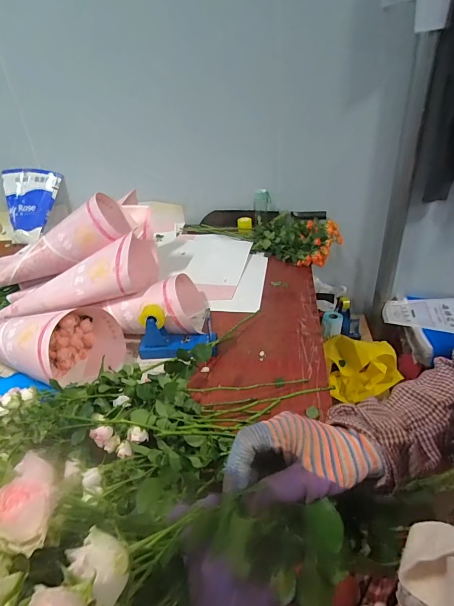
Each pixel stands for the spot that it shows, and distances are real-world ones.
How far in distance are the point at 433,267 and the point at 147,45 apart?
1.577 m

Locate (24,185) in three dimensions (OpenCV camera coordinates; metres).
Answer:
(-0.982, -0.571, 1.699)

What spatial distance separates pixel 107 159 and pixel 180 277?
856mm

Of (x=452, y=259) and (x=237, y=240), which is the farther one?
(x=452, y=259)

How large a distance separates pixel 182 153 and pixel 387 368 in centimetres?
117.1

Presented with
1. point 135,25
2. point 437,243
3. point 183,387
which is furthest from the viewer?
point 437,243

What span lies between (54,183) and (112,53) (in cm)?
78.0

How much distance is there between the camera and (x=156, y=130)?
1372 mm

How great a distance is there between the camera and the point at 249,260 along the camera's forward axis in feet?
4.561

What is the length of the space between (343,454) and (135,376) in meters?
0.539

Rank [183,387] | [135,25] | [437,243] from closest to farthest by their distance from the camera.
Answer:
[183,387] → [135,25] → [437,243]

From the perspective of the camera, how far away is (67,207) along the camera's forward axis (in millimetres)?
1883

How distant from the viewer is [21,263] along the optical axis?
3.625ft

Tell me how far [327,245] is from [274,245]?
0.200 m

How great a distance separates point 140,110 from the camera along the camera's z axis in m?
1.291

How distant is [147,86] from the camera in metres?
1.169

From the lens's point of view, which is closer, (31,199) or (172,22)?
(172,22)

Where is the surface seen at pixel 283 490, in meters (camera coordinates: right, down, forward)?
(0.046, 0.152, 0.288)

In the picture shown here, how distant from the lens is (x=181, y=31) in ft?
2.859

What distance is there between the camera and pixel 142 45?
3.368ft

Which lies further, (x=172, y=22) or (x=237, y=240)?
(x=237, y=240)

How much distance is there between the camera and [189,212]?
179.1 centimetres

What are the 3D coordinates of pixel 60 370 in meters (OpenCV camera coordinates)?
(-0.406, 0.166, 0.851)
